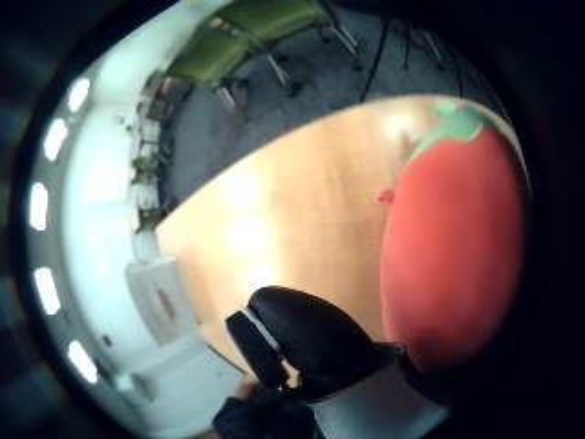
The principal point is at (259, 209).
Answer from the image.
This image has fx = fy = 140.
Query: Tell me the distance between pixel (282, 81) and pixel (262, 284). (in centimetres)
Result: 105.5
Query: Is pixel (262, 284) further back in the scene than pixel (282, 81)? Write 1 for yes and 0 for no.
Result: 0
